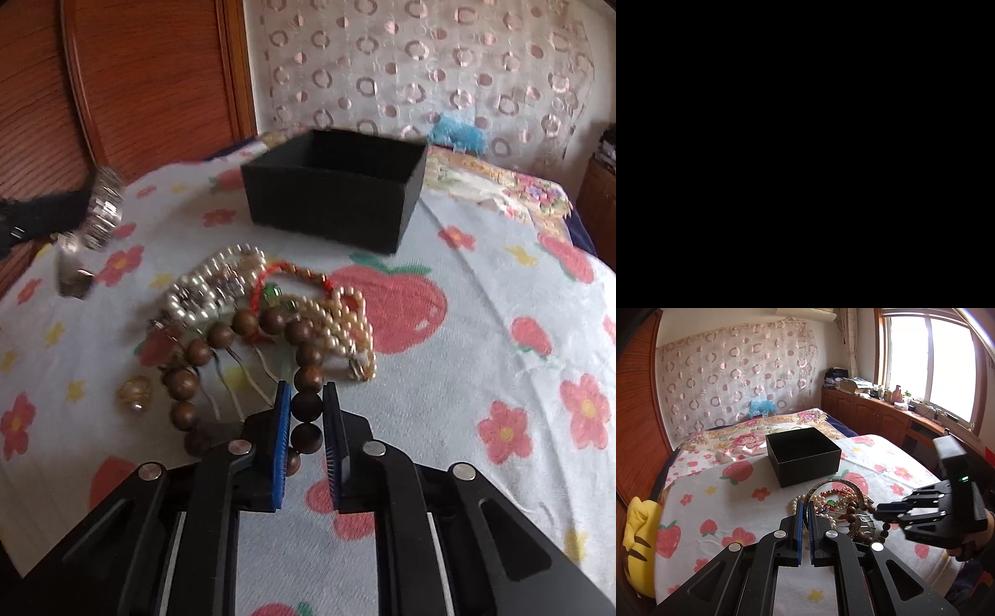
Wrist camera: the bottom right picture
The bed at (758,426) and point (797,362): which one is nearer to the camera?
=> the bed at (758,426)
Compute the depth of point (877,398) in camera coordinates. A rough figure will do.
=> Approximately 151 cm.
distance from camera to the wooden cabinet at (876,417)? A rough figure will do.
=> I'd estimate 137 cm.
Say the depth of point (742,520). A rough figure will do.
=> I'd estimate 21 cm.
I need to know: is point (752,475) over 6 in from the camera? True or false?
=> True.
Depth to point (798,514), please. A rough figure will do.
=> Looks like 10 cm.
